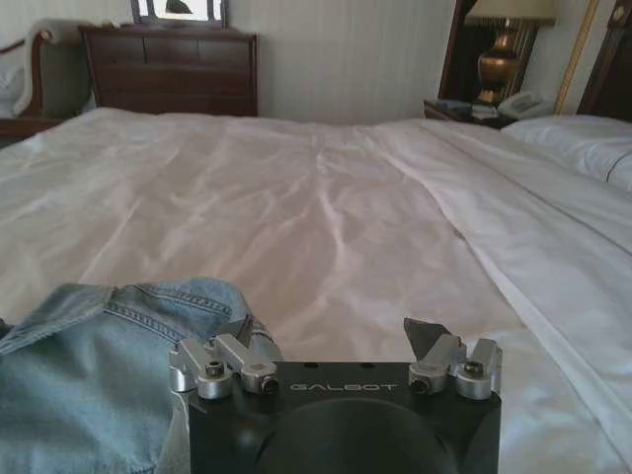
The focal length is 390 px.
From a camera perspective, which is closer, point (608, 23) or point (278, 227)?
point (278, 227)

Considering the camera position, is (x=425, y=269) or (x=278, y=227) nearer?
(x=425, y=269)

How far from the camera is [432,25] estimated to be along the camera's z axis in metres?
3.164

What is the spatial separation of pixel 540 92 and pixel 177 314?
7.780 ft

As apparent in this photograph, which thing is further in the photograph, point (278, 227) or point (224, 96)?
point (224, 96)

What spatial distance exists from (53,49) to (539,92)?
2959mm

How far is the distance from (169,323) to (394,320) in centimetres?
27.6

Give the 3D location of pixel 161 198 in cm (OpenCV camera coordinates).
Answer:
(-29.6, -8.0, 76.2)

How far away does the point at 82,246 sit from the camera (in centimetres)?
58.8

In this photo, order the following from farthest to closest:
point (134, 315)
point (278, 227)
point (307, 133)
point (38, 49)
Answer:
point (38, 49)
point (307, 133)
point (278, 227)
point (134, 315)

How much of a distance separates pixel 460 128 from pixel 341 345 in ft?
3.445

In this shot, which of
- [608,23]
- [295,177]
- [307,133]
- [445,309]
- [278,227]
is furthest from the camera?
[608,23]

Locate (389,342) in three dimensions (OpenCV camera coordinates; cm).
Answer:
(9.3, 12.2, 45.8)

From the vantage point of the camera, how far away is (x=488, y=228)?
65.9 centimetres

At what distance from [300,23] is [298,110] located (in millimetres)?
676

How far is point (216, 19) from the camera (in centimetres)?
296.4

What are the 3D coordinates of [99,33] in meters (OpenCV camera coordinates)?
(-1.416, -1.378, 2.554)

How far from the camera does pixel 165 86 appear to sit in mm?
2742

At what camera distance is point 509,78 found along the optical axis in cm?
210.4

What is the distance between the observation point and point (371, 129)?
145.5cm

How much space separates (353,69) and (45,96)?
2.293m

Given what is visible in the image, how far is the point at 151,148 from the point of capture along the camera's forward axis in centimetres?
102.7

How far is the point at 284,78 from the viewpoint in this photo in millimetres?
3265
